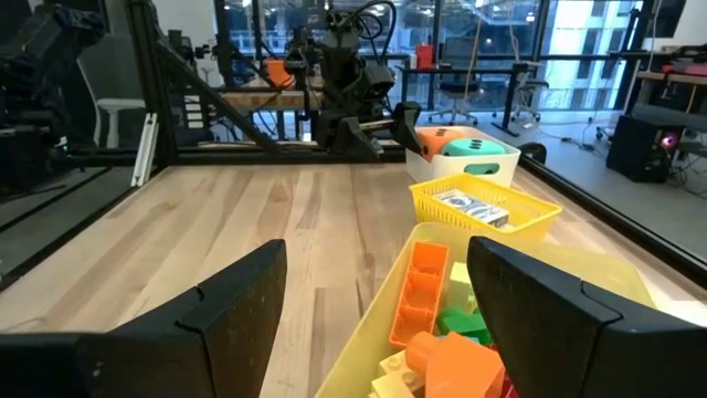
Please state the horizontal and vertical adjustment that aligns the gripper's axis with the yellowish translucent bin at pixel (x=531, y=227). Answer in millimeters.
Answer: Right 185 millimeters, down 111 millimeters
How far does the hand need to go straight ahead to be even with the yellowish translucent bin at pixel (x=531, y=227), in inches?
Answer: Approx. 10 inches
